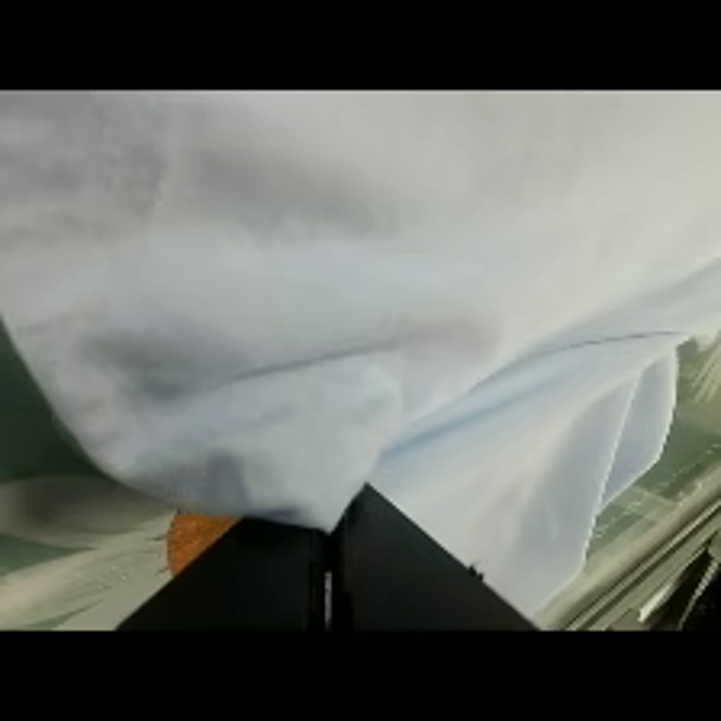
How far back from the lens is pixel (20, 432) in centimetres? No need to be exact. Just the number.
11
Check whether pixel (27, 149) lies at a greater depth than pixel (20, 539). True or false?
False.
the depth at pixel (33, 590) in centimetres? No need to be exact. Just the number.
13
